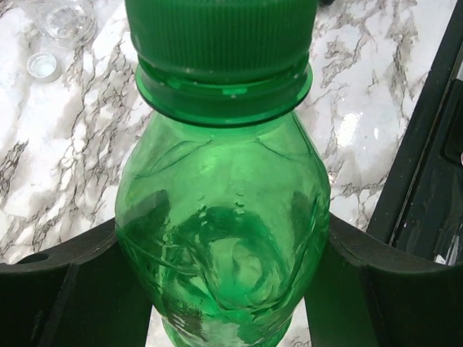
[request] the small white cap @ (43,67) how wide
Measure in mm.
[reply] My estimate is 39 millimetres.
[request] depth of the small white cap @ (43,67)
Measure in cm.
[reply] Maybe 36.2 centimetres.
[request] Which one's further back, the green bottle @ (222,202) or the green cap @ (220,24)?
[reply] The green bottle lies farther out.
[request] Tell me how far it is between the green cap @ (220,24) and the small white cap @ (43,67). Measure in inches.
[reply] It's about 15.2 inches.
